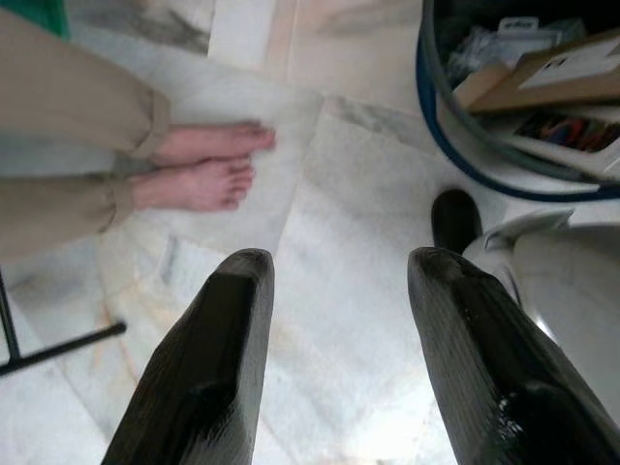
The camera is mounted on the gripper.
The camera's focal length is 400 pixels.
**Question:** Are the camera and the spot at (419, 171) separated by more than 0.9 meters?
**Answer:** no

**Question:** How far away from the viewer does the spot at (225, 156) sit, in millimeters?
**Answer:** 637 millimeters

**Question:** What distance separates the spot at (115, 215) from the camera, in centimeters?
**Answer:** 57.8 centimeters

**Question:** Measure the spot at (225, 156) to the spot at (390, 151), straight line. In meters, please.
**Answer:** 0.264 meters

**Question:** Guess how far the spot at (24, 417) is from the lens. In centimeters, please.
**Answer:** 85.4 centimeters

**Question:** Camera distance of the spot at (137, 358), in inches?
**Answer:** 30.1 inches

